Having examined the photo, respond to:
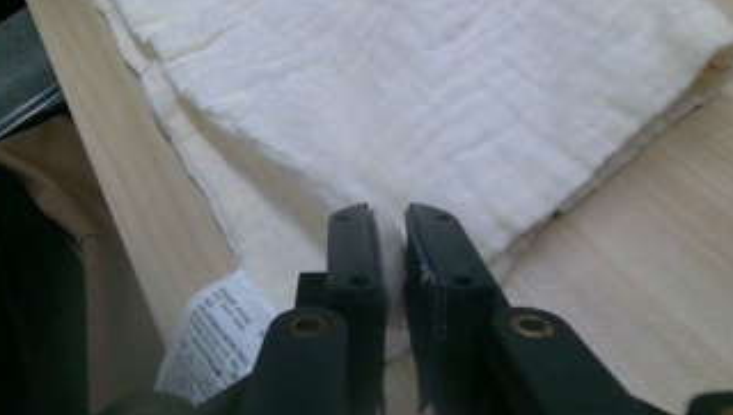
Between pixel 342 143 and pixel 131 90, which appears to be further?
pixel 131 90

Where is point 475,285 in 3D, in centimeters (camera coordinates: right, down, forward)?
(1.6, 1.1, 7.3)

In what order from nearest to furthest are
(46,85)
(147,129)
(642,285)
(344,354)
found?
(344,354), (642,285), (147,129), (46,85)

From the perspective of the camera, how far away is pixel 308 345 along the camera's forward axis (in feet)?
0.21

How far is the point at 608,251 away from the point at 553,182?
0.069 ft

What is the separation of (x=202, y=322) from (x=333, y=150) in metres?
0.06

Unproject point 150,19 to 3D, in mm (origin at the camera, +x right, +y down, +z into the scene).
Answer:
(-86, -75, 195)

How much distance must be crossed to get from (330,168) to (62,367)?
0.17 metres

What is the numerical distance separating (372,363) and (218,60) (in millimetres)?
135

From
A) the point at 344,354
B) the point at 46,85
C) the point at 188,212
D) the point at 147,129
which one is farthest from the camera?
the point at 46,85

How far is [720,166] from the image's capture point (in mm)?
128

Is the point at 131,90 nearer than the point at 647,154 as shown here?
No

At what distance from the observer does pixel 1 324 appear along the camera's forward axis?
20.8cm

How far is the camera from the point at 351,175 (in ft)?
0.40

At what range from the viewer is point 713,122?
134 millimetres

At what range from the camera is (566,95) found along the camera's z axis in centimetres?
12.5

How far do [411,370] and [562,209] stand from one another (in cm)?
5.6

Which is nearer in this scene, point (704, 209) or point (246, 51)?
point (704, 209)

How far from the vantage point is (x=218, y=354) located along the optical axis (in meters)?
0.12

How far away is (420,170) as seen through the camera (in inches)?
4.60

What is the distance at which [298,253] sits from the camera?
0.392ft

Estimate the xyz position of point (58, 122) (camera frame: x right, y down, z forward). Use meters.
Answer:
(-0.216, -0.059, 0.338)

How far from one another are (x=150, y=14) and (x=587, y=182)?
0.17m
